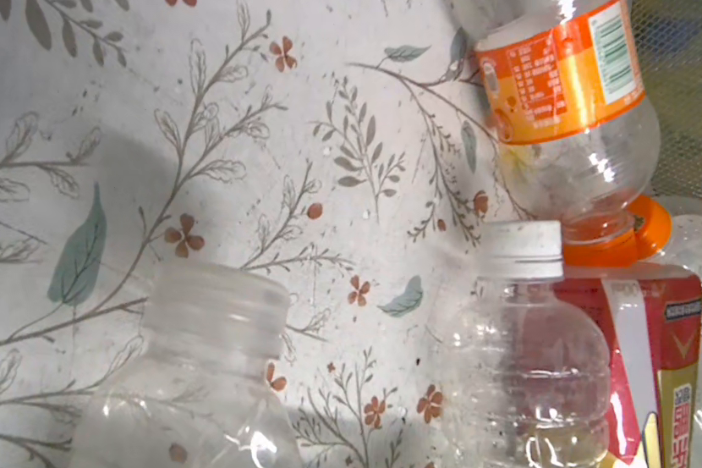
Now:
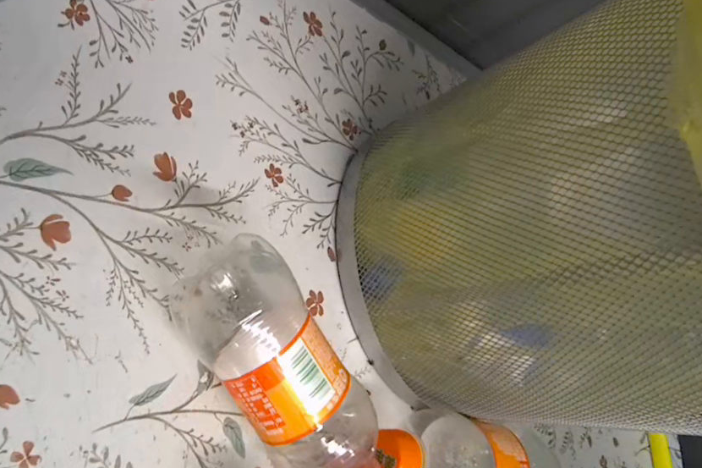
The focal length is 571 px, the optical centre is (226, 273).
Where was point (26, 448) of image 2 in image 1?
[285, 45]
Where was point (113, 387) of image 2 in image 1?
[372, 25]
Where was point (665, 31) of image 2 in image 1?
out of view
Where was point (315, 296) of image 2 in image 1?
hidden
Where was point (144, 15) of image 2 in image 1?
out of view
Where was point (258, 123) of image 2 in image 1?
out of view
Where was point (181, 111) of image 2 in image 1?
out of view
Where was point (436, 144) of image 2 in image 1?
out of view
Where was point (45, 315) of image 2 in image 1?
out of view
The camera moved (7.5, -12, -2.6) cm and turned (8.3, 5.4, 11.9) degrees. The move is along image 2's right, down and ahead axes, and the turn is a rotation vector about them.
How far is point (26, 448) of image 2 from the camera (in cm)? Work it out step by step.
Same point in image 1: (285, 45)
Lens distortion: small, but non-square pixels can throw off triangulation
Depth by eye ≈ 24.8 cm
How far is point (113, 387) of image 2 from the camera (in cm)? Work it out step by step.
Same point in image 1: (372, 25)
Lens distortion: small, but non-square pixels can throw off triangulation
Depth by eye ≈ 27.7 cm
